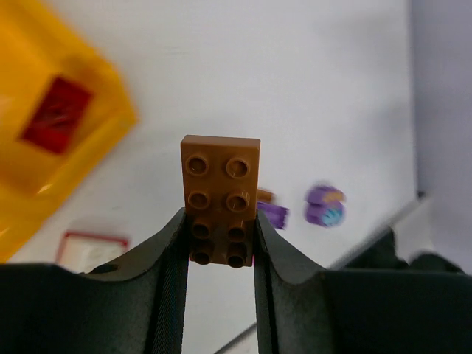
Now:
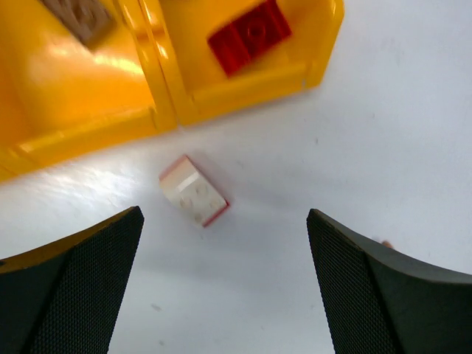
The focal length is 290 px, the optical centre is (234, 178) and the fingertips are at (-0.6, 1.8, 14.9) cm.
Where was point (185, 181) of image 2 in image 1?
[82, 256]
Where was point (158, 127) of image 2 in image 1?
[25, 235]
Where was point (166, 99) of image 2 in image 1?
[17, 218]
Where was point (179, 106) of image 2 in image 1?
[33, 212]
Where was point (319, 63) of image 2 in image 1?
[124, 109]
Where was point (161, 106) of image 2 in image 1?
[17, 224]
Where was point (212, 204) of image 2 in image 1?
[113, 253]
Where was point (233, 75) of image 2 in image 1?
[66, 152]
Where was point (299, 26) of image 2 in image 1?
[94, 85]
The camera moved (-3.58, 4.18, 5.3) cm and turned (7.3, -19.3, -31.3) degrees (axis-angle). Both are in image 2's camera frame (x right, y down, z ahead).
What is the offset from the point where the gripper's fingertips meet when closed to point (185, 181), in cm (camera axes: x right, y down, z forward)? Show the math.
Match in image 1: (82, 256)
Lens distortion: small
Corrected for the turn = (82, 256) rotated by (-7.3, 19.3, 31.3) degrees = (160, 225)
Shift in y = 225 - 181 = 44 px
Pixels from centre = 225 - 178 = 47 px
Depth = (focal length × move down - pixels from centre × move ahead) / shift = (290 × 4.18 - 47 × 5.3) / 44 = (1212.2 - 249.1) / 44 = 963.1 / 44 = 21.9 cm
Right of the camera = (x - centre x) × depth / focal length = (185 - 234) × 21.9 / 290 = -3.7 cm
Down from the camera = (y - centre y) × depth / focal length = (181 - 178) × 21.9 / 290 = 0.2 cm
From the fingertips = (right, down, depth) - fingertips = (-3.7, 0.2, 21.9) - (-0.6, 1.8, 14.9) = (-3.1, -1.6, 7.0) cm
Would closing now pinch that exact spot? no
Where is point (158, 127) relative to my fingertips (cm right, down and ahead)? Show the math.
Match in image 1: (25, 235)
Lens distortion: small
Corrected for the turn = (25, 235) rotated by (-7.3, 19.3, 31.3) degrees = (135, 184)
Shift in y = 184 - 127 = 57 px
Pixels from centre = 184 - 178 = 6 px
Depth = (focal length × move down - pixels from centre × move ahead) / shift = (290 × 4.18 - 6 × 5.3) / 57 = (1212.2 - 31.8) / 57 = 1180.4 / 57 = 20.7 cm
Right of the camera = (x - centre x) × depth / focal length = (158 - 234) × 20.7 / 290 = -5.4 cm
Down from the camera = (y - centre y) × depth / focal length = (127 - 178) × 20.7 / 290 = -3.6 cm
From the fingertips = (right, down, depth) - fingertips = (-5.4, -3.6, 20.7) - (-0.6, 1.8, 14.9) = (-4.8, -5.4, 5.8) cm
Would closing now pinch that exact spot? no
